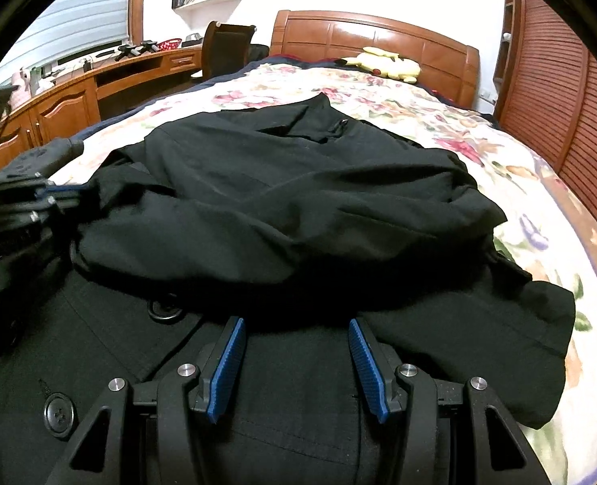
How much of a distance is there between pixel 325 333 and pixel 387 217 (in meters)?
0.060

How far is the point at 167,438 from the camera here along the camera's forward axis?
0.042 metres

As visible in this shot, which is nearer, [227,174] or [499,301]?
[499,301]

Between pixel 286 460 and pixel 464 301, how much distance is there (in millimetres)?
116

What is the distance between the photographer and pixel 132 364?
0.086 m

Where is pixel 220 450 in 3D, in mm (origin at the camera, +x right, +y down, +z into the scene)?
(-28, 73, 64)

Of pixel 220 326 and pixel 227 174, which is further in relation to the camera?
pixel 227 174

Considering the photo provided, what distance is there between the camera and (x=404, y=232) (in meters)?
0.107

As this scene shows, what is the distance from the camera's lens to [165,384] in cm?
6.1

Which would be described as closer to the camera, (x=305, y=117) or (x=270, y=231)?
(x=270, y=231)

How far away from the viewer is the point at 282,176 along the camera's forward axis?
19.0 cm

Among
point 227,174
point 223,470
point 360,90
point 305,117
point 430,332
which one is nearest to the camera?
point 223,470

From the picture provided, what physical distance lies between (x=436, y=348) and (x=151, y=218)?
0.160 metres

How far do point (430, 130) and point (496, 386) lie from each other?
46.8 cm

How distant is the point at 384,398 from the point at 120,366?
0.361 ft

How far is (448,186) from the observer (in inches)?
5.89

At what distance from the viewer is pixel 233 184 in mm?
175

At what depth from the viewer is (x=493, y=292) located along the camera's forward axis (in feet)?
0.390

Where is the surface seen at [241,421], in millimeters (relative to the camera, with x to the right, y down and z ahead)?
(-21, 66, 76)

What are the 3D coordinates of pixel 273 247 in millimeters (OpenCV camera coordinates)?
(-11, 2, 110)

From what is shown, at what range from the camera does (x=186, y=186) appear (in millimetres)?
171

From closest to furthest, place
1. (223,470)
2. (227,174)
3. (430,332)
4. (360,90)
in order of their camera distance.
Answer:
(223,470), (430,332), (227,174), (360,90)

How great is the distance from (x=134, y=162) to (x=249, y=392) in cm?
24.1
